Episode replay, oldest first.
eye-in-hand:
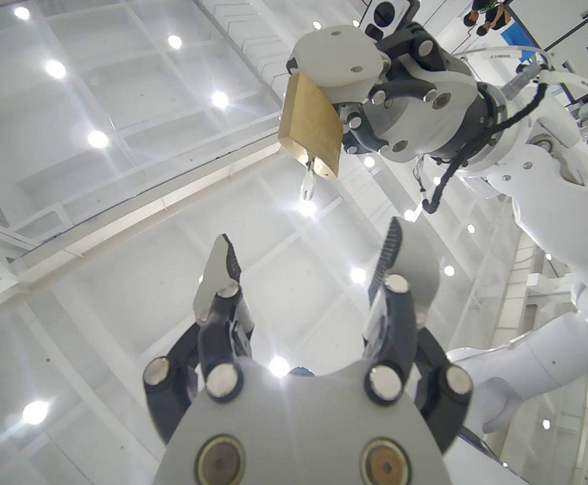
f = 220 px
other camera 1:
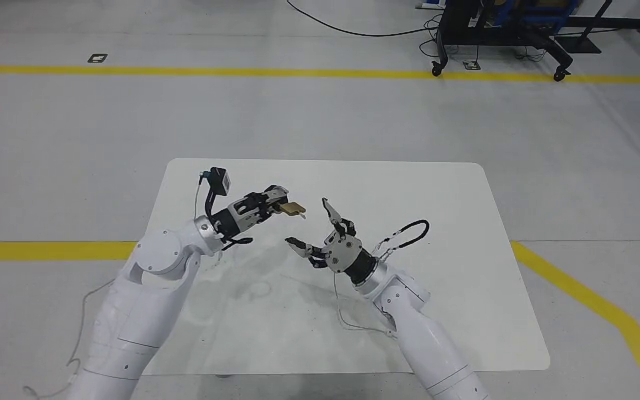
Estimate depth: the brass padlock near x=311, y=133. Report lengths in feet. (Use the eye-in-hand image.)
0.4
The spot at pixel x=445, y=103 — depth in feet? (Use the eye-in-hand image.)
0.5
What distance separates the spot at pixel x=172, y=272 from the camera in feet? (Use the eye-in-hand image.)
12.3
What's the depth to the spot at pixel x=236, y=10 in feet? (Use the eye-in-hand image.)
16.8
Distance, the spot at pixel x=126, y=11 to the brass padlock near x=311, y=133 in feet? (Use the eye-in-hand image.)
24.4
